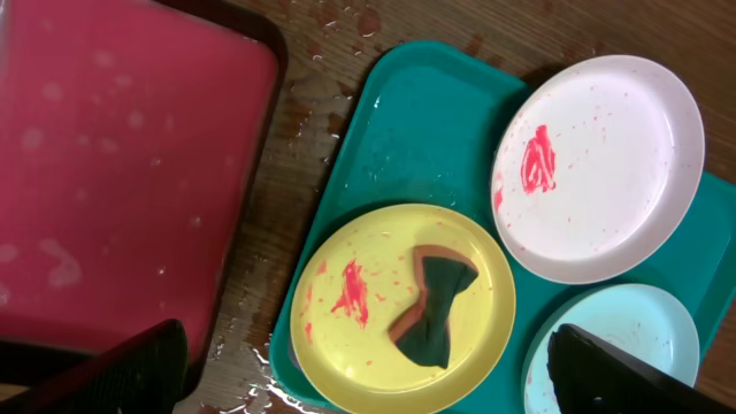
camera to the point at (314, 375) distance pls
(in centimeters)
roughly 30.1 centimeters
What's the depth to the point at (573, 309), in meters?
roughly 0.336 meters
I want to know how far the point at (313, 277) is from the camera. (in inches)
roughly 11.8 inches
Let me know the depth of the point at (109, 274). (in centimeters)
roughly 27.2 centimeters
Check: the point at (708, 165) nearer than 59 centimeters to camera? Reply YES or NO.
YES
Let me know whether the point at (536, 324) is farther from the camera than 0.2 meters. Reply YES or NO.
YES
